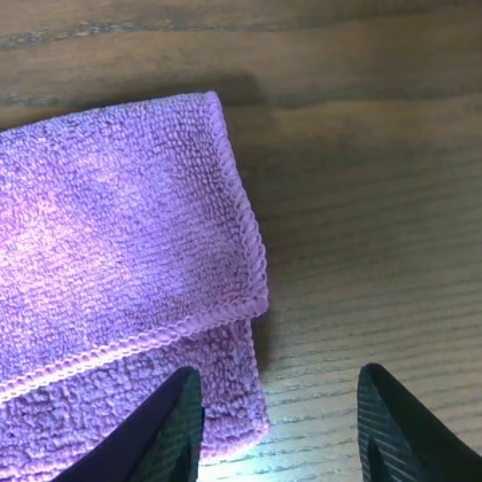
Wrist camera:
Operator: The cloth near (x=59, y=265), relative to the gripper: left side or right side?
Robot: Left.
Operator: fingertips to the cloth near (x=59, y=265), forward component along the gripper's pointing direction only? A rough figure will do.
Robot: 4 centimeters.
